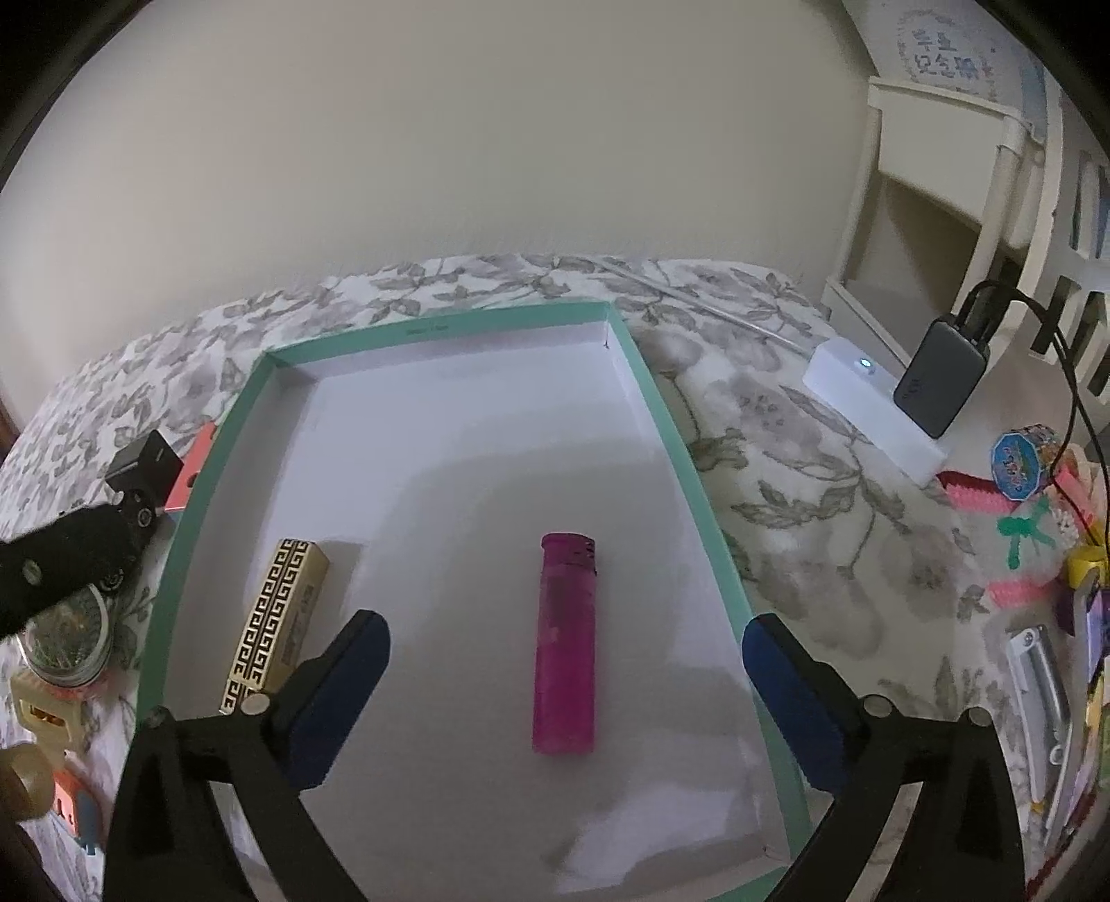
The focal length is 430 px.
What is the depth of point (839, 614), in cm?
15.3
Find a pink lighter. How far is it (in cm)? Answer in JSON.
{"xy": [566, 646], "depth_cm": 13.7}
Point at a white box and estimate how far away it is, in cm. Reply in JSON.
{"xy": [875, 410], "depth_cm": 21.5}
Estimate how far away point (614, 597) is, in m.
0.16
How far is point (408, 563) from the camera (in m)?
0.17
